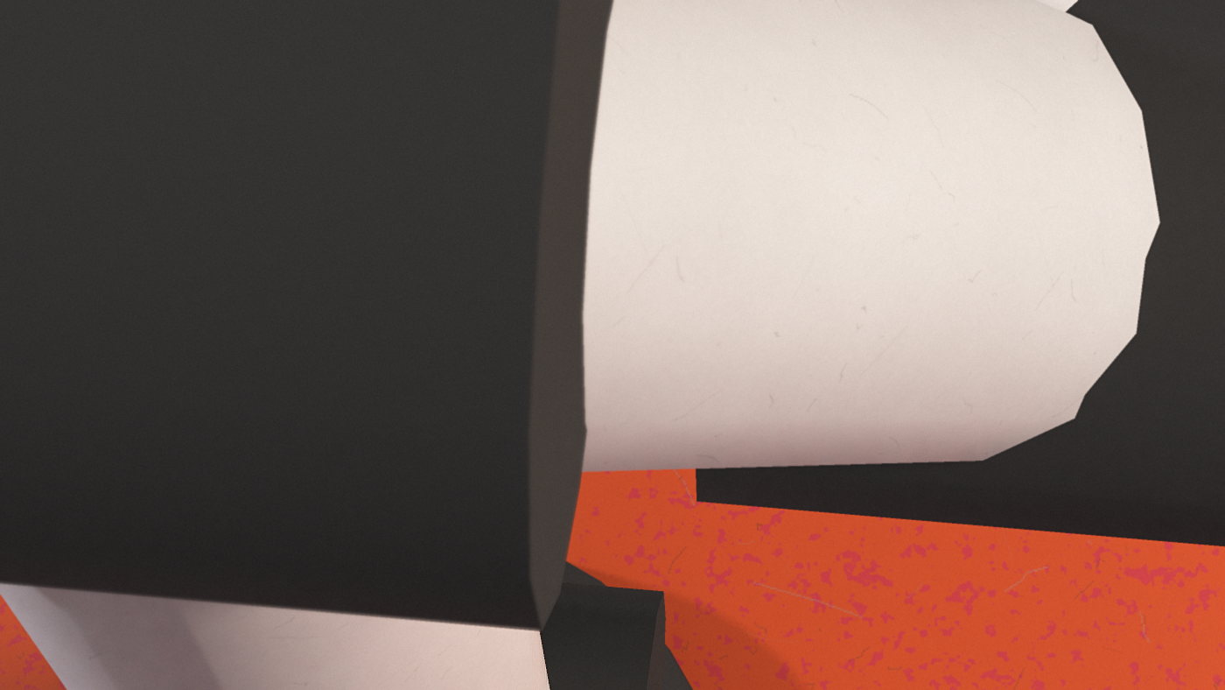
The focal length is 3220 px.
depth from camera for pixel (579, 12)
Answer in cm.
Roughly 30.1 cm.

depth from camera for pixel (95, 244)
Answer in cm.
Roughly 28.2 cm.

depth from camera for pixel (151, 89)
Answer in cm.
Roughly 28.1 cm.

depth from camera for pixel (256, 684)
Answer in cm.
Roughly 38.8 cm.

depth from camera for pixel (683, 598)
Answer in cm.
Roughly 73.8 cm.

